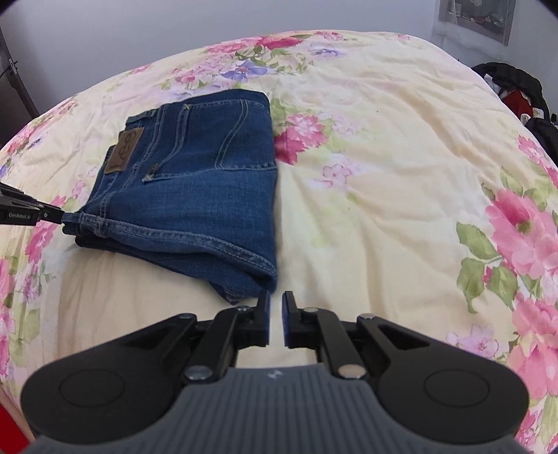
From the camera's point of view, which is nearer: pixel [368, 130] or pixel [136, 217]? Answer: pixel [136, 217]
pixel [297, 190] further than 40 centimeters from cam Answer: No
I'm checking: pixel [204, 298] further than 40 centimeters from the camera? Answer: No
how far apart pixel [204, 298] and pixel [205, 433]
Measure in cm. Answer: 18.3
